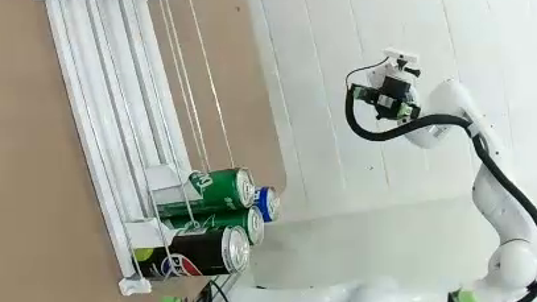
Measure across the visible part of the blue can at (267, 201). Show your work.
Real span: about 4.9 cm
Edge pixels: (267, 186), (267, 222)
Span in the image = 222 - 186 = 36 px
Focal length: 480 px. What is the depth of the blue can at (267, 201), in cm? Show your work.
Distance = focal length * real span / span in the image = 480 * 4.9 / 36 = 65.3 cm
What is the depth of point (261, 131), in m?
1.070
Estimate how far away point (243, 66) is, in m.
1.022
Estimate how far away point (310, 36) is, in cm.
197.6
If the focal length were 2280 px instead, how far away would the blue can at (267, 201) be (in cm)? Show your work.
Distance = focal length * real span / span in the image = 2280 * 4.9 / 36 = 310.3 cm
